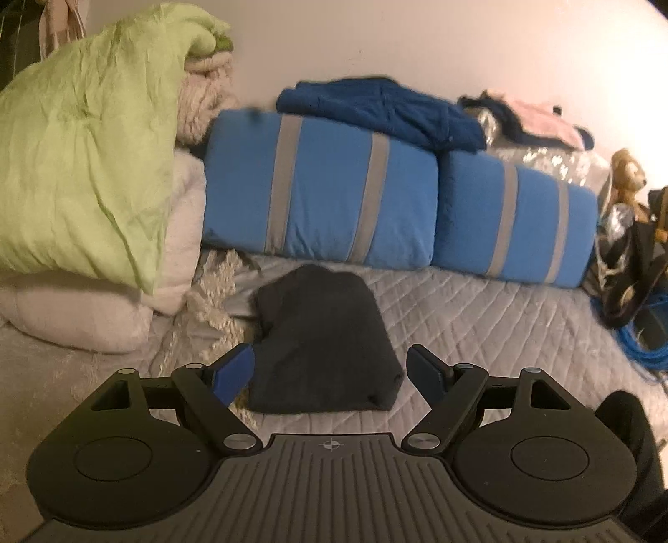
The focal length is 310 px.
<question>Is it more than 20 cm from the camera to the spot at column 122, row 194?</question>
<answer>Yep</answer>
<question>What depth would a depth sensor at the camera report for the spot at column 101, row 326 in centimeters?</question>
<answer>34.5 cm</answer>
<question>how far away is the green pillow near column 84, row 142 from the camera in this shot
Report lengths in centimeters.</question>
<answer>26.3 cm</answer>
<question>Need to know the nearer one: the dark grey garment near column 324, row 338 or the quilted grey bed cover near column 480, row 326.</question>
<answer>The dark grey garment</answer>
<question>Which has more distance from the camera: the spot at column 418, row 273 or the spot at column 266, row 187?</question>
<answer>The spot at column 418, row 273</answer>
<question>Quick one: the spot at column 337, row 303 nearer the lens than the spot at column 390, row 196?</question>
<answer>Yep</answer>
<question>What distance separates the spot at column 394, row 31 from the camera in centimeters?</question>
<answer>73.6 cm</answer>
